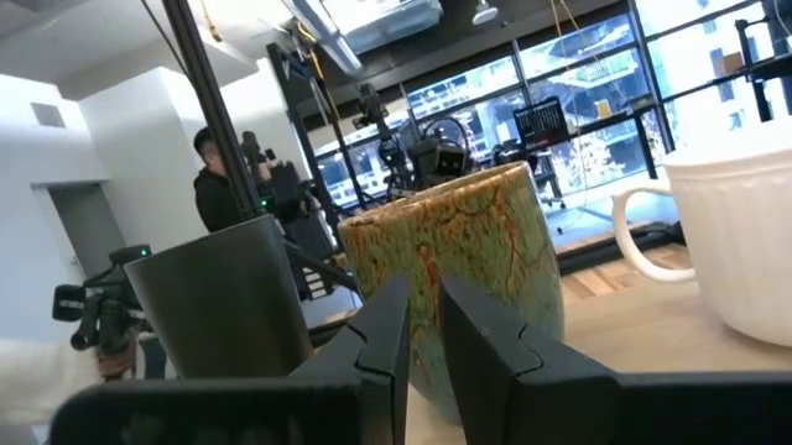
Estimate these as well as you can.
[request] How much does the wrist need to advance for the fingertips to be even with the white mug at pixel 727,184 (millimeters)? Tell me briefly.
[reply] It's 70 mm.
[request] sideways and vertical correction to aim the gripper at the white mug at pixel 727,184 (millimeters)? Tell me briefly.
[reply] That's 131 mm right and 11 mm up.
